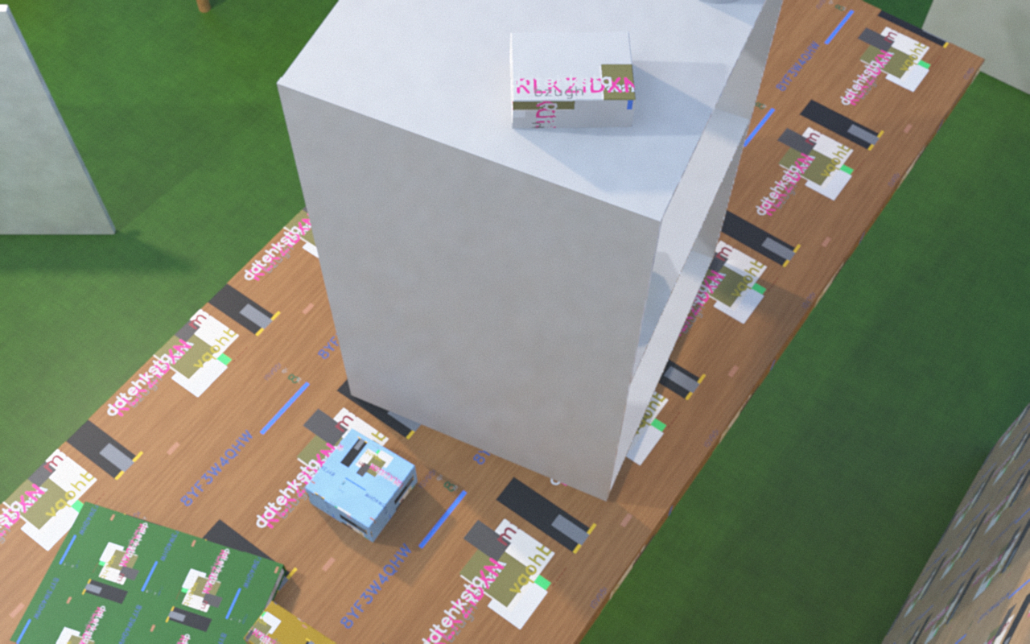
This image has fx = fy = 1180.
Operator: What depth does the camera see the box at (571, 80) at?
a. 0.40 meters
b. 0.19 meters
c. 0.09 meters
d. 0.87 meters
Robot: d
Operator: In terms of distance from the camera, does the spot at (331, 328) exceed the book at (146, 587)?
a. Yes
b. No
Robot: a
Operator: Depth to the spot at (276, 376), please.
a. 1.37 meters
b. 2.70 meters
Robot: a
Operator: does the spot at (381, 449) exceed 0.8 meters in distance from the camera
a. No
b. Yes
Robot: b
